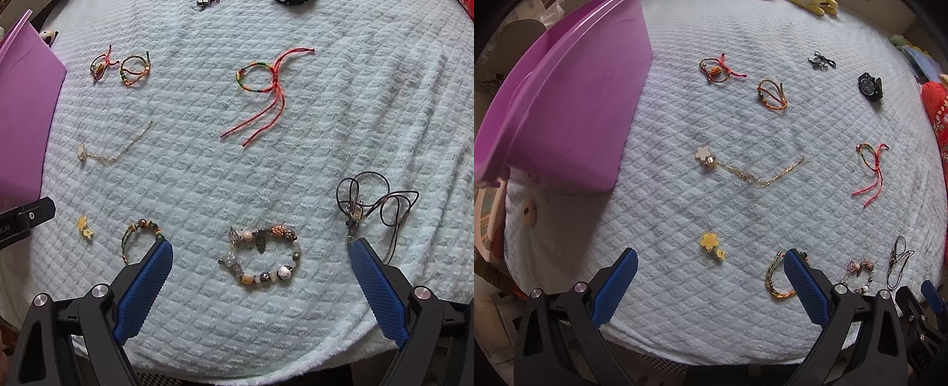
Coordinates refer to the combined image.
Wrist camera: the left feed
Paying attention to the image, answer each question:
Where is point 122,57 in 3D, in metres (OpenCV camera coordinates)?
(-0.203, -0.225, 0.322)

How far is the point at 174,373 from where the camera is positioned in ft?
0.733

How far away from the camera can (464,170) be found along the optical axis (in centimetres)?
17.5

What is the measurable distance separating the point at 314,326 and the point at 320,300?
0.028 metres

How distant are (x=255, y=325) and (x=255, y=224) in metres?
0.100

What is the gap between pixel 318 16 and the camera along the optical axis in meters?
0.264

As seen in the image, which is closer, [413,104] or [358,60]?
[413,104]

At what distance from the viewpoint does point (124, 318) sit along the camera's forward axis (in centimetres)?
6.8

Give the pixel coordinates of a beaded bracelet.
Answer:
(264, 255)

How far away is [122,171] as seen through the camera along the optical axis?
0.879 feet

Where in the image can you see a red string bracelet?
(264, 85)

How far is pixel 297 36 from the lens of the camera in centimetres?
26.0

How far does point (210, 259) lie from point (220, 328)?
0.240 ft

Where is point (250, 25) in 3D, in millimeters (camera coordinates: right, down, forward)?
(13, -240, 280)

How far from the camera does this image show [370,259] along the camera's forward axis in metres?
0.091

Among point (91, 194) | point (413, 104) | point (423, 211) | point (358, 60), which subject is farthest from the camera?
point (91, 194)

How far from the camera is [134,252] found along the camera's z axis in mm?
244

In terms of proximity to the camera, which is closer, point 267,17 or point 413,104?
point 413,104

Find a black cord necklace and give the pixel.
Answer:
(371,205)

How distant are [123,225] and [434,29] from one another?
55.9 centimetres
